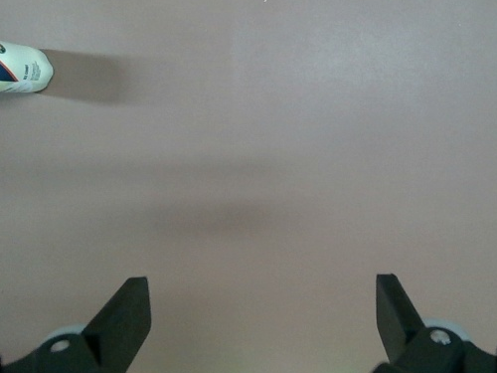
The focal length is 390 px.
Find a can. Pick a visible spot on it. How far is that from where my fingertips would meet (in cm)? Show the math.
Where the fingertips would meet: pixel (263, 282), depth ≈ 16.4 cm
Can: pixel (10, 69), depth ≈ 52.7 cm
Ahead = object depth - fingertip depth = 52.7 - 16.4 = 36.3 cm
Right of the fingertips ≈ -37.4 cm
Down from the fingertips ≈ -16.0 cm
Distance = √(ahead² + right² + down²) = √(36.3² + (-37.4)² + (-16.0)²) = 54.5 cm
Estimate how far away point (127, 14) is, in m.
0.62
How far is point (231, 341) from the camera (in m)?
0.68
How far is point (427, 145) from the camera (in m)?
0.64
